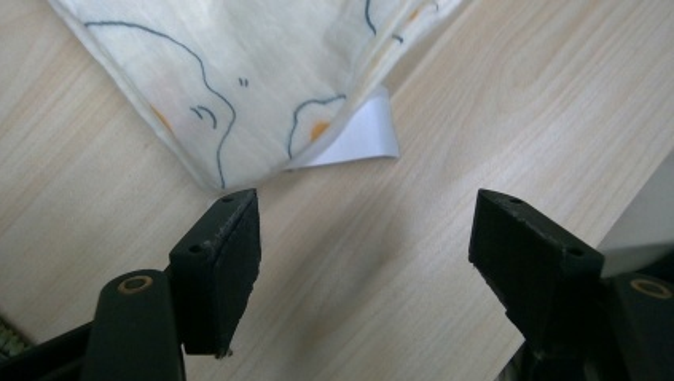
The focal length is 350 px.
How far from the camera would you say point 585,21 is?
0.504 ft

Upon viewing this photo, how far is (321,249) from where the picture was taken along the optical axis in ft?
0.466

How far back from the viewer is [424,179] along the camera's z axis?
14.6 cm

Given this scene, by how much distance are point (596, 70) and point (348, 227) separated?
5.14 inches

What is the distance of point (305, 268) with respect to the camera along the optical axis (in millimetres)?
141

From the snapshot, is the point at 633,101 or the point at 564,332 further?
the point at 633,101

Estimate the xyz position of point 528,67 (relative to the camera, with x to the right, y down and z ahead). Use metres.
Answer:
(0.084, -0.054, 0.151)

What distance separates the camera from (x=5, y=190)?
0.135 m

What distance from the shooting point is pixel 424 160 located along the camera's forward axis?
0.146 metres

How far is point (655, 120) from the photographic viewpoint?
154 millimetres

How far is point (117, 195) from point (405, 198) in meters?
0.117

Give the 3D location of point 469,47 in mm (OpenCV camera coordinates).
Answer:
(58, -62, 150)

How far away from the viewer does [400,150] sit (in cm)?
14.6

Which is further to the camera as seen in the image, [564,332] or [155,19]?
[155,19]

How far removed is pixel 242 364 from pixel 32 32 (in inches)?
6.19

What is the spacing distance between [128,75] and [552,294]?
0.519 ft

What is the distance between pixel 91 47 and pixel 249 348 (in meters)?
0.136

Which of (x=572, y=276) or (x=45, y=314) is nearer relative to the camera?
(x=572, y=276)

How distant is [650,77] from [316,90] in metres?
0.150

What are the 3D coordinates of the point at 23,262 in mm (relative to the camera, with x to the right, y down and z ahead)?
(-123, 28, 134)

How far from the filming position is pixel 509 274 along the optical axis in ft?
0.270
